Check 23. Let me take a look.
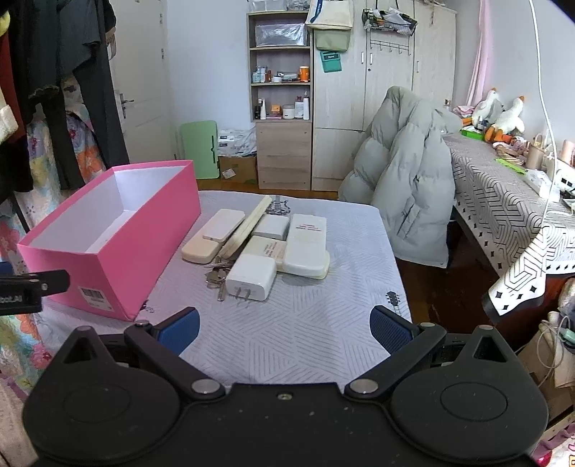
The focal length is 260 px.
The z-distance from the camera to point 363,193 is one thousand seventy-five millimetres.
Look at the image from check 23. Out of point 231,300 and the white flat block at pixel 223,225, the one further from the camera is the white flat block at pixel 223,225.
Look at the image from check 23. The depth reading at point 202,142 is two thousand three hundred forty-six millimetres.
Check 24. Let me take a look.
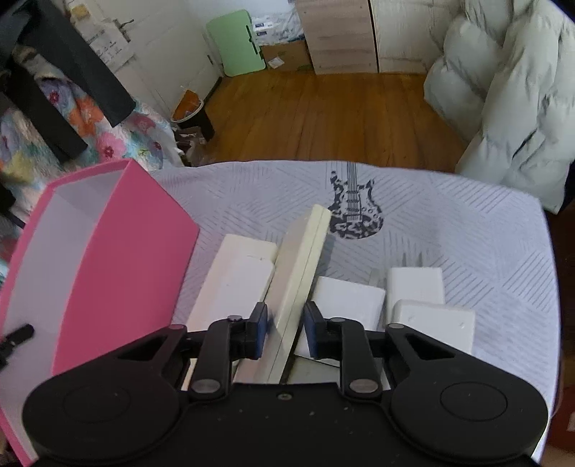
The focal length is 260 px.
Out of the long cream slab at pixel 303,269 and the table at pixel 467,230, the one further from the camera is the table.
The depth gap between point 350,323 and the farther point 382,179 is one hundred thirty-nine millimetres.
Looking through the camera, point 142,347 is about seventy-six millimetres away.
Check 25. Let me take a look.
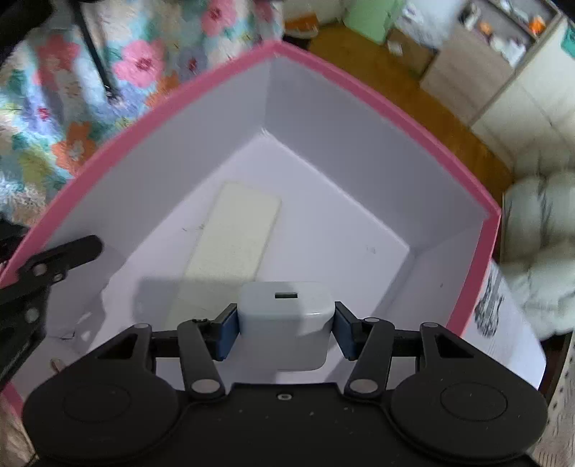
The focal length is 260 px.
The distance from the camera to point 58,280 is one hundred twenty-one millimetres.
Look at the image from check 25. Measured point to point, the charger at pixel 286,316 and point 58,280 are one hundred forty millimetres apart.
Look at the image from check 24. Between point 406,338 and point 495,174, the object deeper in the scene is point 495,174.
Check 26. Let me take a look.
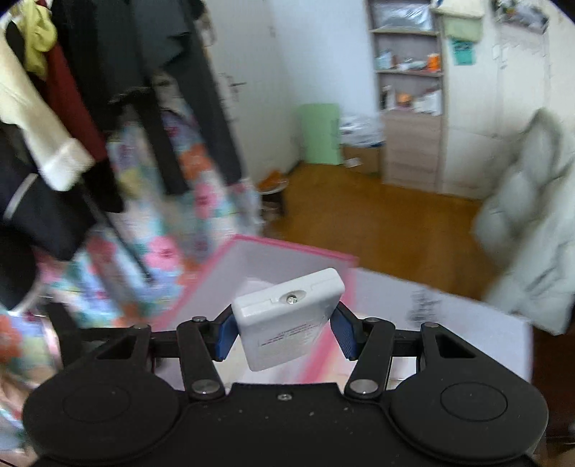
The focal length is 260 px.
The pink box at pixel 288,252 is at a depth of four hundred three millimetres.
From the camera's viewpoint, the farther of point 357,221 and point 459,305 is point 357,221.
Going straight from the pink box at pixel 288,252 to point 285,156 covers two thousand seventy-four millimetres.
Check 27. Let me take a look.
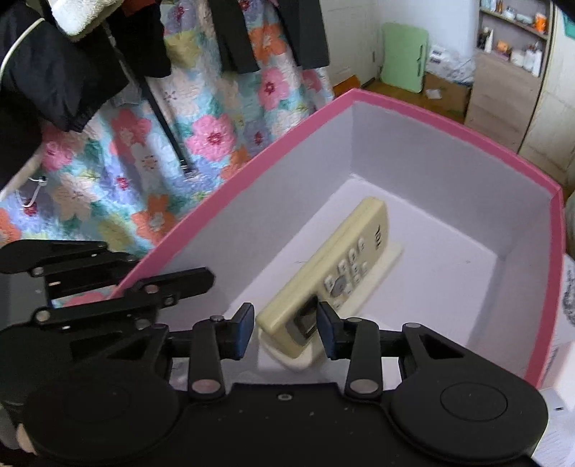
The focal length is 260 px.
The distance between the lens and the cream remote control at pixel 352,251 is one hundred seventy-three millimetres.
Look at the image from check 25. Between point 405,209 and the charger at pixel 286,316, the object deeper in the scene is point 405,209.
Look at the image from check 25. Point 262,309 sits one hundred fifteen millimetres from the camera.
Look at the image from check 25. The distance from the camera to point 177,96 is one hundred forty-one millimetres.
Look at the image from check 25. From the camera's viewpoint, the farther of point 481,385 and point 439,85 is point 439,85.
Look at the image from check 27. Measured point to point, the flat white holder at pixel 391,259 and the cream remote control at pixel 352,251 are sixty-two millimetres apart.
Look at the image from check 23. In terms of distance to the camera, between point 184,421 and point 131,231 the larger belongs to point 131,231.
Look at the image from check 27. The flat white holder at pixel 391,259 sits two hundred fourteen millimetres from the camera.
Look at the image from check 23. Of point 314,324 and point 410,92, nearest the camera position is point 314,324.
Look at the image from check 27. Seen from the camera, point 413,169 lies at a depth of two hundred twenty-eight millimetres.
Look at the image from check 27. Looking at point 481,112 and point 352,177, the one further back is point 481,112.
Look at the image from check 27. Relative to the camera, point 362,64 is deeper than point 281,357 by one thousand four hundred ninety millimetres.
